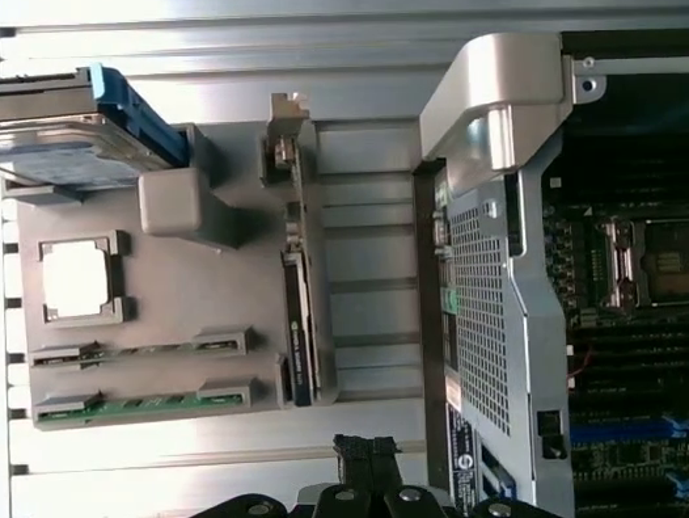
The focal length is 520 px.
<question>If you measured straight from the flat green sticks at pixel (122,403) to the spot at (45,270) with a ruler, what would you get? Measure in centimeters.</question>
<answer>Straight line: 10.5 centimeters.</answer>
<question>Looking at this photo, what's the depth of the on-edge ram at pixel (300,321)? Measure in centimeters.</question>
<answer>Close to 29.7 centimeters.</answer>
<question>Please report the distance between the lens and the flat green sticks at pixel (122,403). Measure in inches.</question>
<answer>Maybe 13.9 inches.</answer>
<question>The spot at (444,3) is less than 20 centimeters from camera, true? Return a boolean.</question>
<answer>false</answer>
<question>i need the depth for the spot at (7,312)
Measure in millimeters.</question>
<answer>Maybe 370 millimeters.</answer>
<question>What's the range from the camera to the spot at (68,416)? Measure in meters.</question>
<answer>Estimated at 0.340 meters.</answer>
